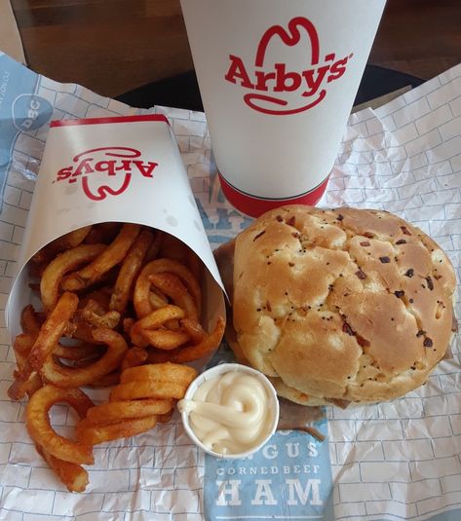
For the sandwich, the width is 11.4 cm.
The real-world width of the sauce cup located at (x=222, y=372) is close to 4.7 cm.
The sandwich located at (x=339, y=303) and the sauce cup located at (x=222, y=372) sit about 6.8 cm from each other.
